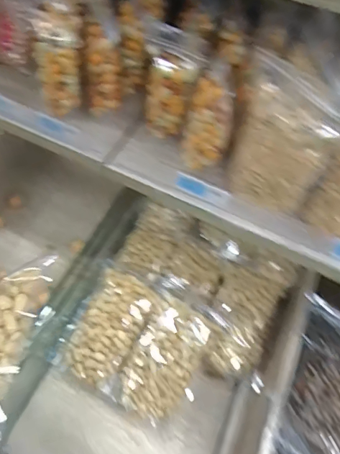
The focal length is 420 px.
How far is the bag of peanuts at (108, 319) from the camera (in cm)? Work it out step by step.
Edge pixels: (138, 276), (77, 379)
True size ≈ 21.4 cm
Size in pixels = sqrt((138 - 77)^2 + (379 - 276)^2) = 120 px
Distance = focal length * true size / size in pixels = 420 * 21.4 / 120 = 74.9 cm
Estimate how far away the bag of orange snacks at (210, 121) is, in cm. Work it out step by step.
Edge pixels: (213, 77), (191, 170)
True size ≈ 13.4 cm
Size in pixels = sqrt((213 - 191)^2 + (170 - 77)^2) = 96 px
Distance = focal length * true size / size in pixels = 420 * 13.4 / 96 = 58.6 cm
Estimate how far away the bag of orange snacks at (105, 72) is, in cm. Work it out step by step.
Edge pixels: (93, 18), (101, 114)
True size ≈ 15.2 cm
Size in pixels = sqrt((101 - 93)^2 + (114 - 18)^2) = 96 px
Distance = focal length * true size / size in pixels = 420 * 15.2 / 96 = 66.5 cm
